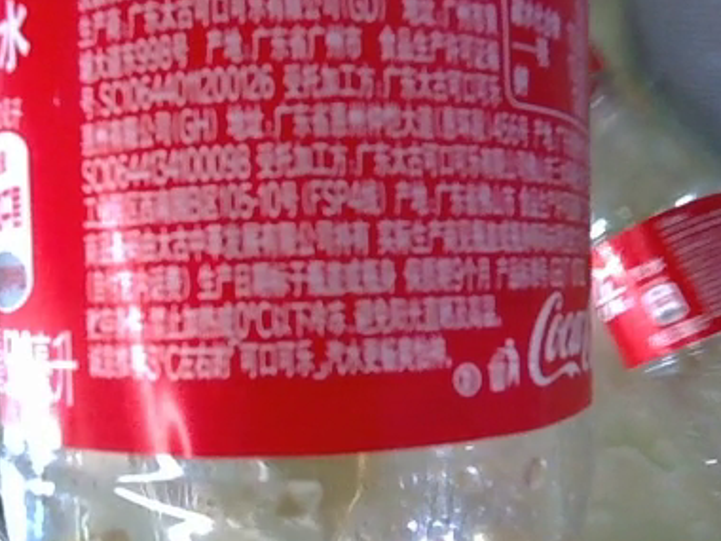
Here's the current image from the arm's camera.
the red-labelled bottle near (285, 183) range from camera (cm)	5.5
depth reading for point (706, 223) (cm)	27.2
